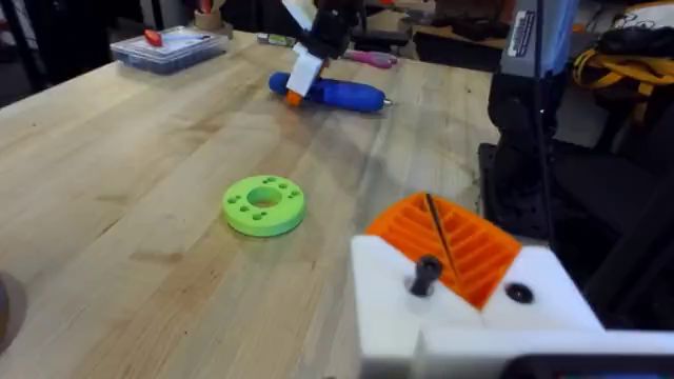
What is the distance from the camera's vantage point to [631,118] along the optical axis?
150.8 centimetres

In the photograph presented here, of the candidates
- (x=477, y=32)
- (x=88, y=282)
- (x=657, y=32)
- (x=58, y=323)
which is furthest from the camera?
(x=477, y=32)

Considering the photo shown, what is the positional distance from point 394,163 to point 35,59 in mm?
2444

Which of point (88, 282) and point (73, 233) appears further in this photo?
point (73, 233)

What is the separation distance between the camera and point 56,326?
11.58 inches

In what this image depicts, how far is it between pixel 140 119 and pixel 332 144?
28.6 cm

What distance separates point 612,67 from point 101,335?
1714mm

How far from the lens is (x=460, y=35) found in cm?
164.5

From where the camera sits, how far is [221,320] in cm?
31.2

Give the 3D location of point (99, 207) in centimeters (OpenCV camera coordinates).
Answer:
(-24.9, 1.5, 40.7)

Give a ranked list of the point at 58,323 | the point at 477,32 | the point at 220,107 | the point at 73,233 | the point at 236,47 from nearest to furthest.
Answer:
the point at 58,323
the point at 73,233
the point at 220,107
the point at 236,47
the point at 477,32

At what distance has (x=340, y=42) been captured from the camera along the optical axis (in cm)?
57.6

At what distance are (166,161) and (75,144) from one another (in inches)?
5.03

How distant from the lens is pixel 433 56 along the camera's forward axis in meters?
1.608

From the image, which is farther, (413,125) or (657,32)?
(657,32)

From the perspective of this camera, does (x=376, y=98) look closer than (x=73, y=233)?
No

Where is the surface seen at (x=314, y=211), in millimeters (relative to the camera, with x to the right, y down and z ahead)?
(-22, 20, 435)

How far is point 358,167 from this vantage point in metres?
0.519

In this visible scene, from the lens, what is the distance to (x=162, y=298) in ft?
1.062

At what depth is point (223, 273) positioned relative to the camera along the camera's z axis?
351 millimetres

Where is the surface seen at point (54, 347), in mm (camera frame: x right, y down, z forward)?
(-205, 113, 281)

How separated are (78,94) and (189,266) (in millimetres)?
445

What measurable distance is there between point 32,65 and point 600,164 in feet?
9.018
